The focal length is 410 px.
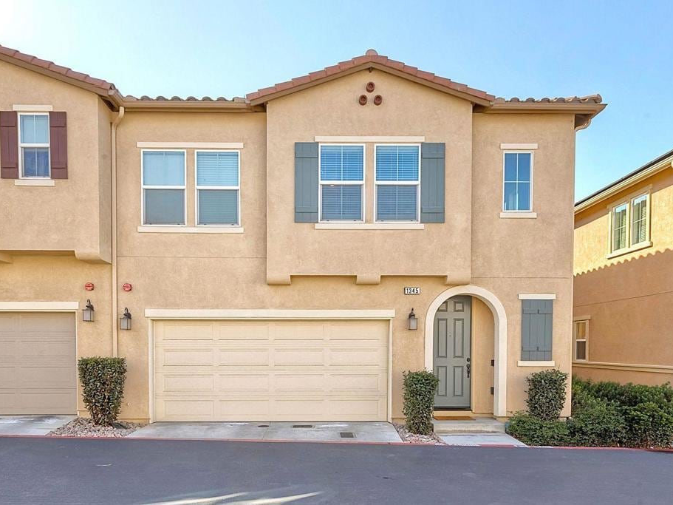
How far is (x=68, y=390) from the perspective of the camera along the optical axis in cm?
839

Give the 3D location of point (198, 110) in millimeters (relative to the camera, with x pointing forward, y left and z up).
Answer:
(8163, 2723, 2797)

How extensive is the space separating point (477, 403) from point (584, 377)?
21.1 ft

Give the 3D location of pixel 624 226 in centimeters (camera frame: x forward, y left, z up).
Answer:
(1189, -834, 75)

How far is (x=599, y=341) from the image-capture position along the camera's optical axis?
12421 millimetres

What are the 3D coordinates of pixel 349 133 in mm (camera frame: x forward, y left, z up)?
(8029, -259, 2314)

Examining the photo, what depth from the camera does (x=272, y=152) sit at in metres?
7.98

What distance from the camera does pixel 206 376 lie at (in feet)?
27.7

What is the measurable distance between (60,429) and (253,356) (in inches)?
143

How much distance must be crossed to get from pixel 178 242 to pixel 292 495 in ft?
16.9

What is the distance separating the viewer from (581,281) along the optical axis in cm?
1362

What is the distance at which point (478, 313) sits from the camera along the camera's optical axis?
8.66 meters

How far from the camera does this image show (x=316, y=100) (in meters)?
8.00

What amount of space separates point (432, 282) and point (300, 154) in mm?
3617

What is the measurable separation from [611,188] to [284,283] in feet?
33.4

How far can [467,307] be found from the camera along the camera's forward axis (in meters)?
8.73

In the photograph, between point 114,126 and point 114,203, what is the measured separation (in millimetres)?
1519

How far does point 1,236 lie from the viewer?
761cm
